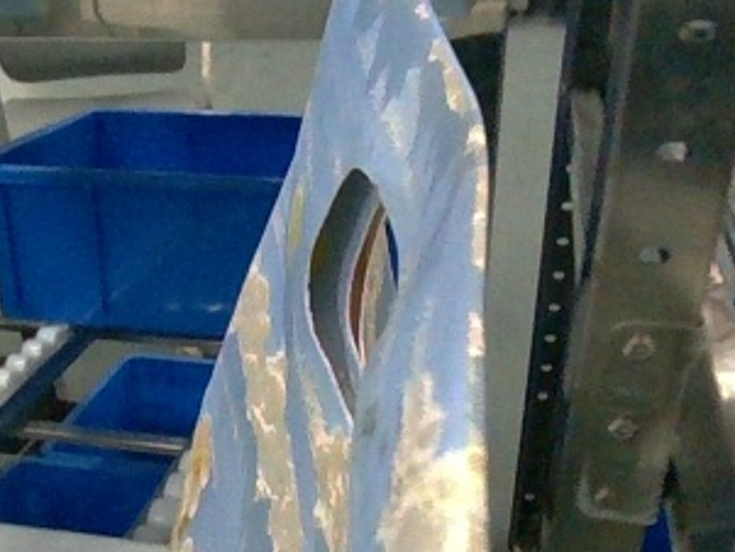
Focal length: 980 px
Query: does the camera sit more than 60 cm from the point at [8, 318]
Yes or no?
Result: Yes
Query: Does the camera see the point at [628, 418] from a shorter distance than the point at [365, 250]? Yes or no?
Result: No
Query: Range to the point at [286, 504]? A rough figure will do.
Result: 12 cm
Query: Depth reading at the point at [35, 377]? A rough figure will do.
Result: 91 cm
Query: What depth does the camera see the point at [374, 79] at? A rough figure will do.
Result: 11 cm
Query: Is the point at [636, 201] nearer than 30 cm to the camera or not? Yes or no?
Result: No
